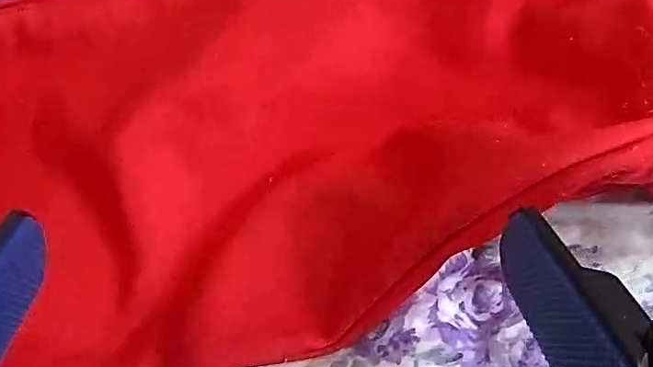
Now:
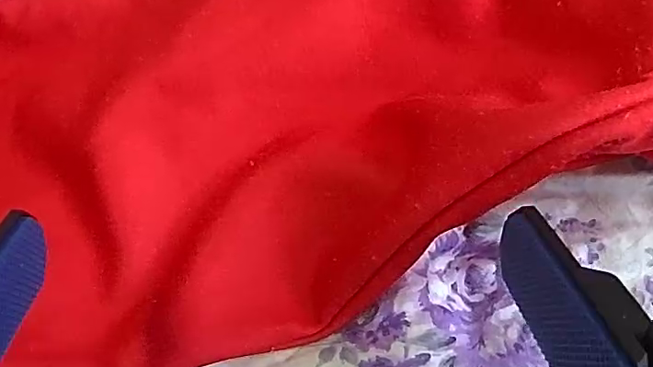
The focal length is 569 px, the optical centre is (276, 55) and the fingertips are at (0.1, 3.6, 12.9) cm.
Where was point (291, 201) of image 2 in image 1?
[306, 219]
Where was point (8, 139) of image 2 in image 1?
[26, 144]
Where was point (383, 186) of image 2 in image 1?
[397, 207]
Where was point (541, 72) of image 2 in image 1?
[551, 104]
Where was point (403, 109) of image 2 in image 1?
[417, 134]
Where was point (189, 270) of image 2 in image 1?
[204, 281]
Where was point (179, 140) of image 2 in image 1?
[199, 154]
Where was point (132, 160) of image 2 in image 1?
[152, 172]
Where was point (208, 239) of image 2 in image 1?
[224, 252]
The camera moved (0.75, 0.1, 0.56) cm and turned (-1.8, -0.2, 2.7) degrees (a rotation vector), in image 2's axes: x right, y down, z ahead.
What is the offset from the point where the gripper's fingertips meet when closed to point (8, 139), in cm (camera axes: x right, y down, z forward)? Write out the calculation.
In image 1: (26, 144)
Lens distortion: too large to triangulate
Depth ≈ 19.7 cm
Right of the camera ≈ -10.2 cm
Down from the camera ≈ 3.2 cm
Offset = (right, down, depth) − fingertips = (-10.2, 3.2, 19.7) − (0.1, 3.6, 12.9) = (-10.3, -0.4, 6.8) cm
Would closing now pinch that exact spot? no
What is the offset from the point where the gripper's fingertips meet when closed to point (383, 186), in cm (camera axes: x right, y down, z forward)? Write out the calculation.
In image 1: (397, 207)
Lens distortion: too large to triangulate
Depth ≈ 14.0 cm
Right of the camera = (x − centre x) × depth / focal length = (383 − 276) × 14.0 / 569 = 2.6 cm
Down from the camera = (y − centre y) × depth / focal length = (186 − 55) × 14.0 / 569 = 3.2 cm
Offset = (right, down, depth) − fingertips = (2.6, 3.2, 14.0) − (0.1, 3.6, 12.9) = (2.5, -0.4, 1.1) cm
Would closing now pinch that exact spot? maybe
